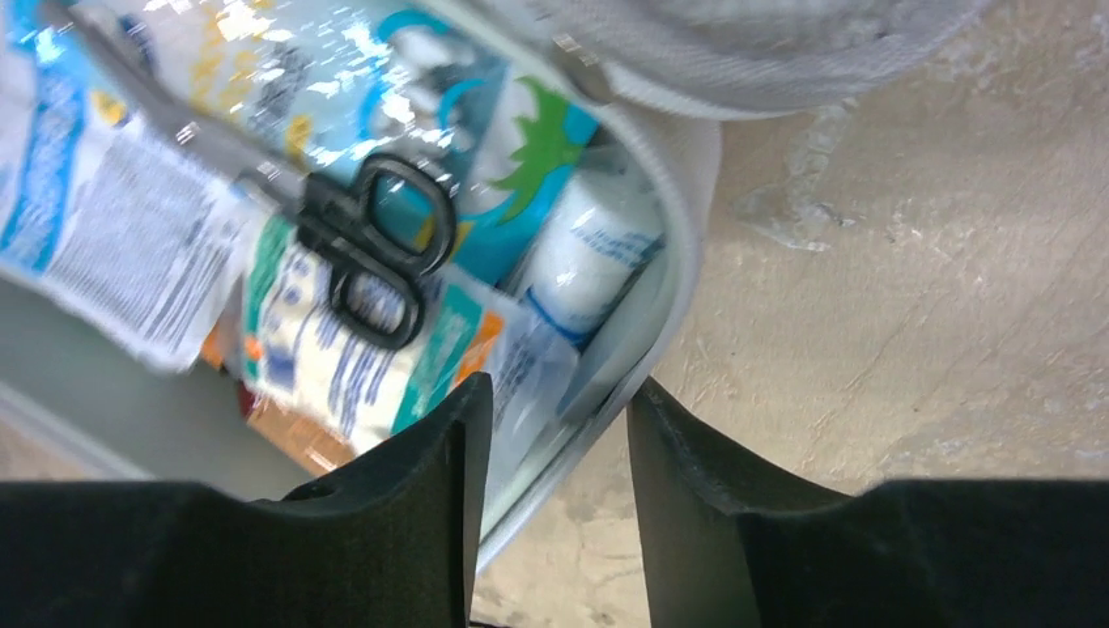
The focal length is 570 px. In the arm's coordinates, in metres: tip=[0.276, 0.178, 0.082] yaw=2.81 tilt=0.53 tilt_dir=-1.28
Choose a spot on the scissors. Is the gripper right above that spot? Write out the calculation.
Scissors: at (373, 249)
Spot straight below the gripper: (566, 369)
Offset right in the picture: about -0.062 m
Offset up in the picture: about 0.025 m
Picture right, in the arm's axes = (cos(yaw), sin(yaw)) = (cos(2.81), sin(2.81)) = (-0.946, 0.326)
Picture up, in the arm's axes = (-sin(yaw), cos(yaw)) = (-0.326, -0.946)
Move = offset right * picture right + offset up * picture up = -0.062 * (-0.946, 0.326) + 0.025 * (-0.326, -0.946) = (0.051, -0.044) m
Target = tip + move = (0.276, 0.178) + (0.051, -0.044) = (0.327, 0.134) m
Distance to move = sqrt(0.051^2 + (-0.044)^2) = 0.067 m
Lined up (within 0.02 m)? 0.067 >= 0.02, so no
